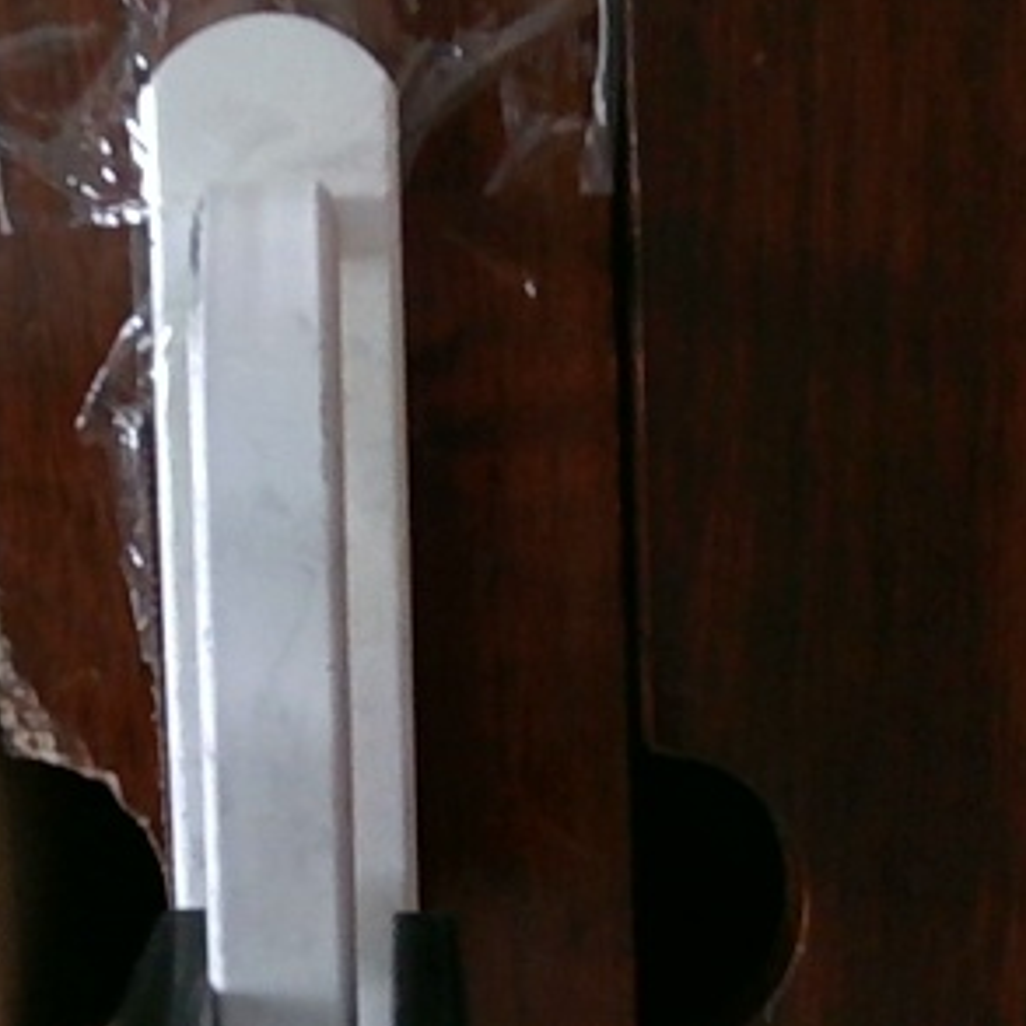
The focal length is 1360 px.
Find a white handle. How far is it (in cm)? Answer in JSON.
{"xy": [278, 572], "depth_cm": 14.0}
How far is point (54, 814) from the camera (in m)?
0.180
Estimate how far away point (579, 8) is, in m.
0.165
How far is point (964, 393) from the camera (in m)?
0.171
